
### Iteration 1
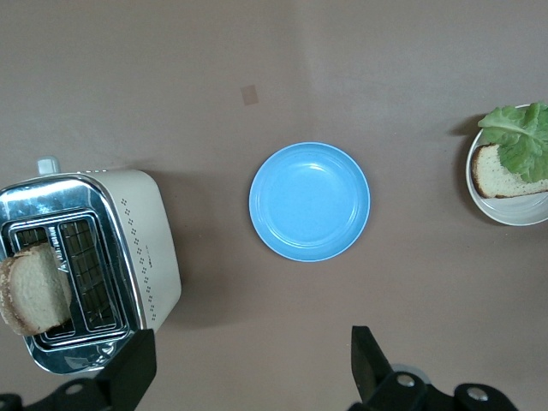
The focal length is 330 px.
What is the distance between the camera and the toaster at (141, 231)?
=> 44.3 centimeters
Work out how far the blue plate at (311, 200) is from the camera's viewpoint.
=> 55.9 centimeters

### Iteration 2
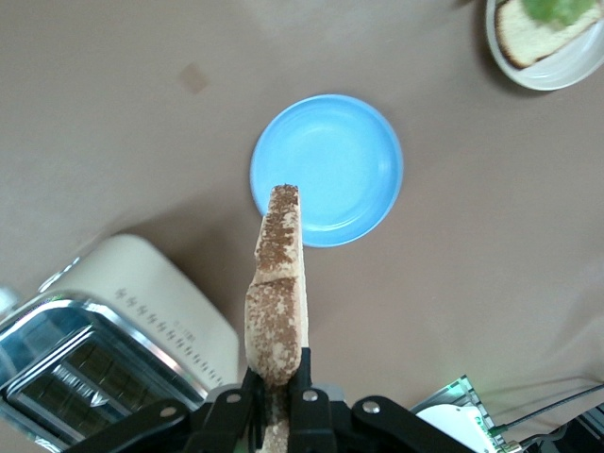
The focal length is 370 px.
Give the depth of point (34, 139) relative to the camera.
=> 43.2 centimeters
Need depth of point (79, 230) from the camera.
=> 47.2 centimeters
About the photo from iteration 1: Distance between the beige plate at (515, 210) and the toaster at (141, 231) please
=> 59.9 centimeters
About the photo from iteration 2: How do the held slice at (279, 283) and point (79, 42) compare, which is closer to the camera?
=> the held slice at (279, 283)
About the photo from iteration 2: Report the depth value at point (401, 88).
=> 48.0 centimeters
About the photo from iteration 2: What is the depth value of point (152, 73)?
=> 43.0 centimeters
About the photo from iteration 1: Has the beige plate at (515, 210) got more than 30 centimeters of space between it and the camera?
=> yes
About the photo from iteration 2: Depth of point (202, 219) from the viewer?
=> 49.3 centimeters
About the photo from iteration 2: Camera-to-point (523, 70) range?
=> 48.4 centimeters
